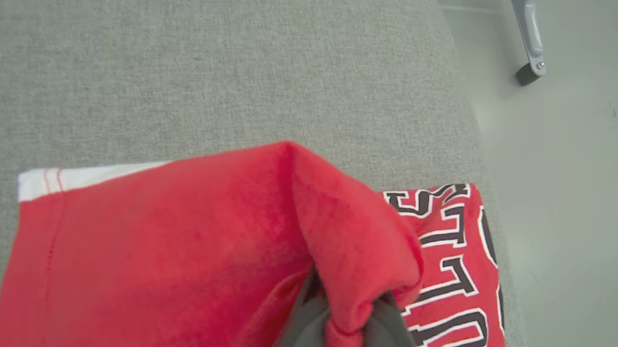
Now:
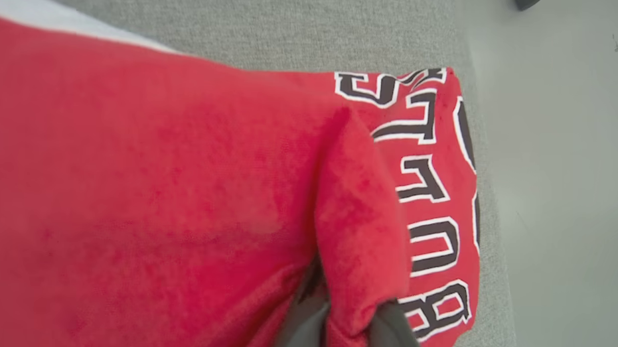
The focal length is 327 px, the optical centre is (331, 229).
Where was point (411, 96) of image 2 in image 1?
[445, 210]
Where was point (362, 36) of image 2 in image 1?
[401, 157]
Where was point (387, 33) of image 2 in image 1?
[420, 152]
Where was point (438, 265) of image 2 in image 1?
out of view
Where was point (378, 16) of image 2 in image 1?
[412, 140]
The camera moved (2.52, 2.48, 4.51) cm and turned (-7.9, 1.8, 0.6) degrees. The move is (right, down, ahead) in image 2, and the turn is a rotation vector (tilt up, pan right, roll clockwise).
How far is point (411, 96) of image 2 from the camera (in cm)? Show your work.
Same point in image 1: (445, 210)
Lens distortion: small
Without the rotation = (445, 210) rotated by (7.9, -1.8, -0.6) degrees = (435, 163)
Shift in y = 163 - 96 = 67 px
Pixels from centre = 163 - 229 = -66 px
Depth = (focal length * move down - pixels from centre * move ahead) / shift = (327 * 2.48 - (-66) * 4.51) / 67 = (810.96 - (-297.66)) / 67 = 1108.62 / 67 = 16.5 cm
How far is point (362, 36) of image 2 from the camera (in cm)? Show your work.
Same point in image 1: (401, 157)
Lens distortion: small
Without the rotation = (401, 157) rotated by (7.9, -1.8, -0.6) degrees = (392, 108)
Shift in y = 108 - 36 = 72 px
Pixels from centre = 108 - 229 = -121 px
Depth = (focal length * move down - pixels from centre * move ahead) / shift = (327 * 2.48 - (-121) * 4.51) / 72 = (810.96 - (-545.71)) / 72 = 1356.67 / 72 = 18.8 cm
